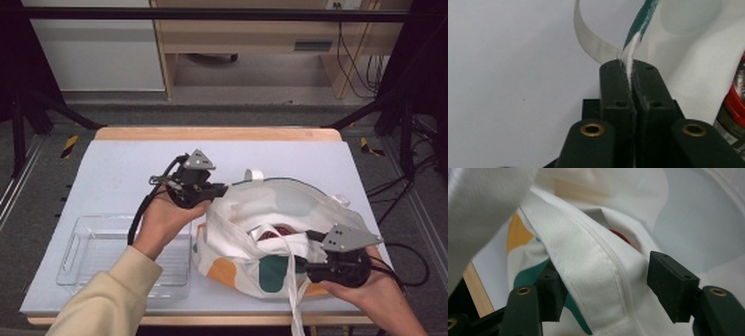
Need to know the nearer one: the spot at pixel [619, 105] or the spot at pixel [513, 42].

the spot at pixel [619, 105]

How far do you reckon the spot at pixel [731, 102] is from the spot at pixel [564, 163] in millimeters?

about 187 millimeters

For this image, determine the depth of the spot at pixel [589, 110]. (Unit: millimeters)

about 92 millimeters

